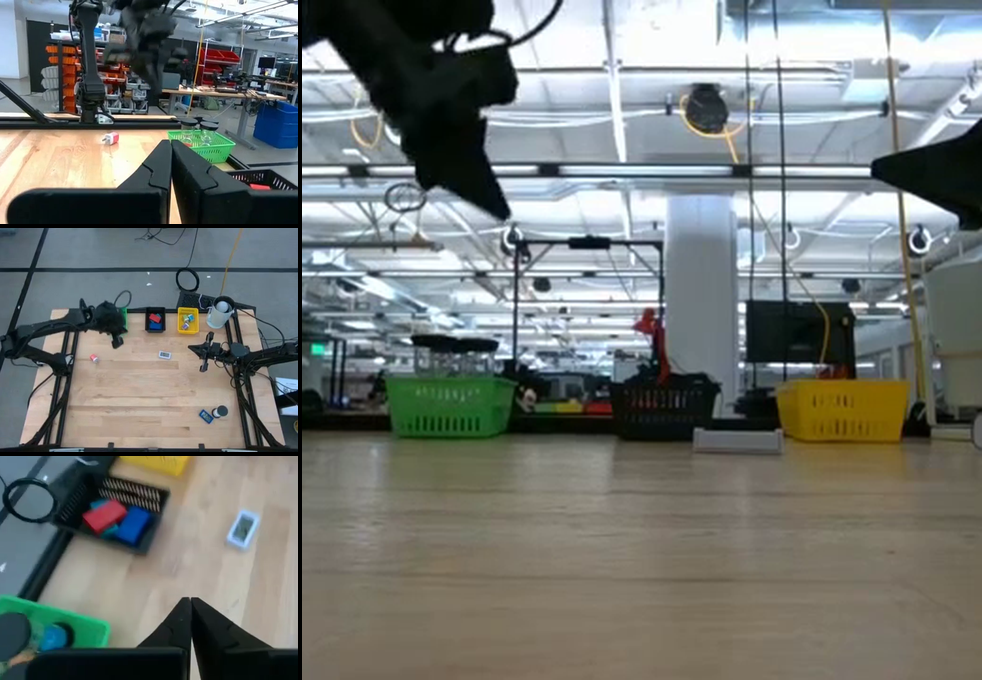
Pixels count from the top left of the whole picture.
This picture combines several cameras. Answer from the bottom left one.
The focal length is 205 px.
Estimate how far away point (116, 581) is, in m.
0.314
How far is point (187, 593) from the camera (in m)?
0.304
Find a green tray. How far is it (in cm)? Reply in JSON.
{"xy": [29, 636], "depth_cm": 19.8}
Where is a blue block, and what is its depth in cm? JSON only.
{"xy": [132, 524], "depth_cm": 32.7}
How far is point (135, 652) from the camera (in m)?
0.035
